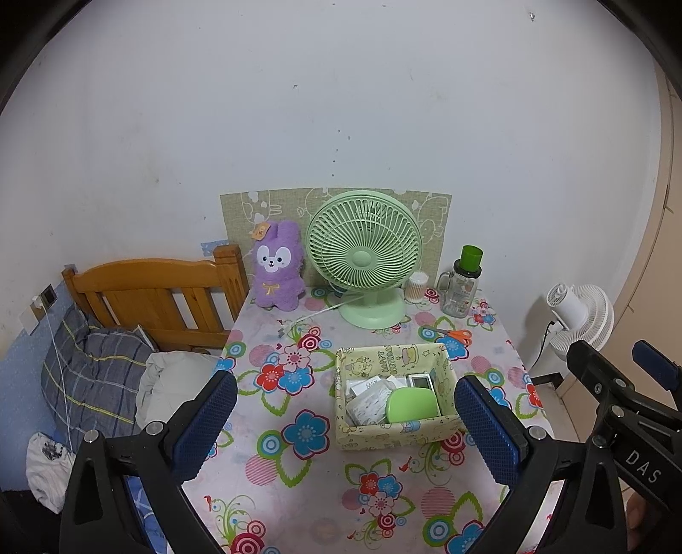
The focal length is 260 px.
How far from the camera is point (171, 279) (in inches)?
27.27

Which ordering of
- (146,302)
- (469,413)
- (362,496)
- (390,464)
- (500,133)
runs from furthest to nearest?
1. (146,302)
2. (500,133)
3. (390,464)
4. (362,496)
5. (469,413)

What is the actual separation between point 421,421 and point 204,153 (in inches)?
28.56

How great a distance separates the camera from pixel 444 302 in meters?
0.65

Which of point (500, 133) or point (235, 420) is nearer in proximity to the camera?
point (235, 420)

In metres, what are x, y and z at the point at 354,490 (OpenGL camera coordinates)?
(0.016, -0.299, -0.327)

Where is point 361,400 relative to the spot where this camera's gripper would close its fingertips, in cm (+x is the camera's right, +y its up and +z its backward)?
(2.9, -13.5, -27.8)

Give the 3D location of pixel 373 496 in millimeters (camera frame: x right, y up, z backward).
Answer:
(45, -307, -318)

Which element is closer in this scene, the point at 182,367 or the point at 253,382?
the point at 253,382

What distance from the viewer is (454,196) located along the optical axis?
1.953ft

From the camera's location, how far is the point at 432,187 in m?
0.58

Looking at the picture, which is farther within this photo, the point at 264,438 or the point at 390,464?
the point at 264,438

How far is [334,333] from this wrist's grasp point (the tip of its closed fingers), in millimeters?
481

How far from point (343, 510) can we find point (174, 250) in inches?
31.25

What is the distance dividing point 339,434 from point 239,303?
0.54 meters

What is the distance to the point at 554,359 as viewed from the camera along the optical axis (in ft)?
3.50

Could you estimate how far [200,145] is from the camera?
49.7 centimetres

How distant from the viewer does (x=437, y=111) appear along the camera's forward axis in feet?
1.52

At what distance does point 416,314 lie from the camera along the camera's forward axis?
0.66 m

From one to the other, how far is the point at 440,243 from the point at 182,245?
749 millimetres

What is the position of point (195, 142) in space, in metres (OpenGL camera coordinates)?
(-0.371, 0.386, -0.490)

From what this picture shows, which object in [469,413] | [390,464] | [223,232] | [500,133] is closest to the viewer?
[469,413]

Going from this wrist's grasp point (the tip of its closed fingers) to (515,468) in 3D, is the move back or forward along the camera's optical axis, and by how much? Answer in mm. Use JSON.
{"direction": "back", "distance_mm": 79}

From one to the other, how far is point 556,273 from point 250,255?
3.425ft

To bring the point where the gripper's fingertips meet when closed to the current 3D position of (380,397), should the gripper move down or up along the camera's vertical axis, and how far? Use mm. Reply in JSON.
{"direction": "down", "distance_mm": 128}

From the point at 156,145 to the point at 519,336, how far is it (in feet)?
4.71

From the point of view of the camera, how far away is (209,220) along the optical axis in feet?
2.05
